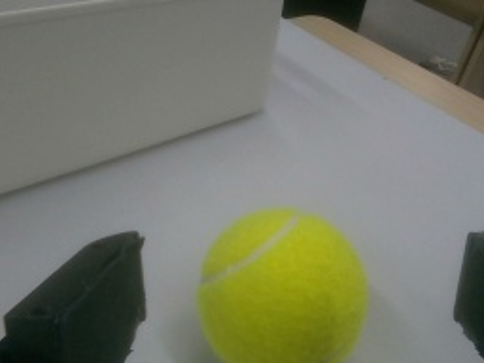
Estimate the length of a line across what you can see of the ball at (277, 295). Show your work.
Actual size ≈ 6.2 cm
Opposite edges: (200, 272), (363, 321)
Size in pixels = √((363 − 200)² + (321 − 272)²) = 170 px
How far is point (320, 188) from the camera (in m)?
0.261
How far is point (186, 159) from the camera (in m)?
0.269
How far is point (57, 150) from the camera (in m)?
0.230
